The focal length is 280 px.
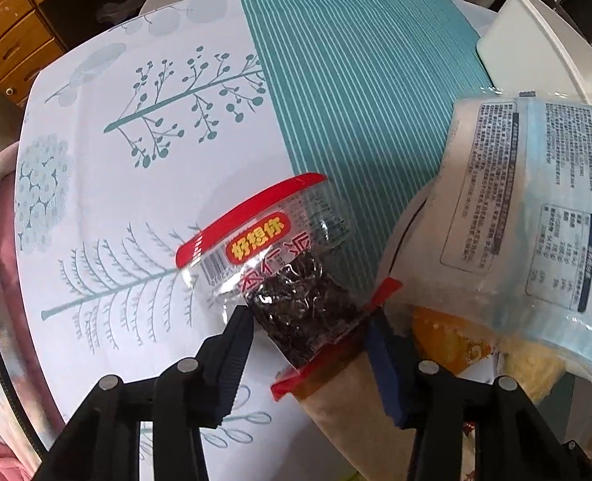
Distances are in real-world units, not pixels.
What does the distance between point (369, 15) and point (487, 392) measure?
0.255 meters

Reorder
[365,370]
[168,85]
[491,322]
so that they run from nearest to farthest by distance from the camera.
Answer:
[491,322] < [365,370] < [168,85]

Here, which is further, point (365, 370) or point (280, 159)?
point (280, 159)

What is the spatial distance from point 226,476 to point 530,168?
0.777 feet

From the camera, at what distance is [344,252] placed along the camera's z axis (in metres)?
0.142

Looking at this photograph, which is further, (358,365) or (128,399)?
(358,365)

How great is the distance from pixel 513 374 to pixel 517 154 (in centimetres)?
12.4

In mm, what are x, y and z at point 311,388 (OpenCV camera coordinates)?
(7, 68, 116)

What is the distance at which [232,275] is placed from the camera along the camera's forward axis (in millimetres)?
118

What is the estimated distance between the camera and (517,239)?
9.1 centimetres

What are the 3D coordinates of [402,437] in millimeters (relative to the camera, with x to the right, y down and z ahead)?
(53, 100, 107)

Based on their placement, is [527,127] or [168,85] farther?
[168,85]

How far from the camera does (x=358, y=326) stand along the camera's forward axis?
11.3 centimetres

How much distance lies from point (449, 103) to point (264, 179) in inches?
5.73

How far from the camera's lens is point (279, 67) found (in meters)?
0.151

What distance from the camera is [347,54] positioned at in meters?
0.158

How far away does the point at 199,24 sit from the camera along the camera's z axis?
0.497 ft

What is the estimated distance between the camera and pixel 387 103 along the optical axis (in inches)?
6.11

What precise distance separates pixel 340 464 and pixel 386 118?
8.43 inches

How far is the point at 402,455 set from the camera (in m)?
0.104

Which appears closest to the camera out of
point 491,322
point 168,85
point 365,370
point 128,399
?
point 128,399

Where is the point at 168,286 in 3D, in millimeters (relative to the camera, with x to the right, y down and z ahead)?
(-66, 23, 131)

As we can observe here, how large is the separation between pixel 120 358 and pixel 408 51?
283 mm
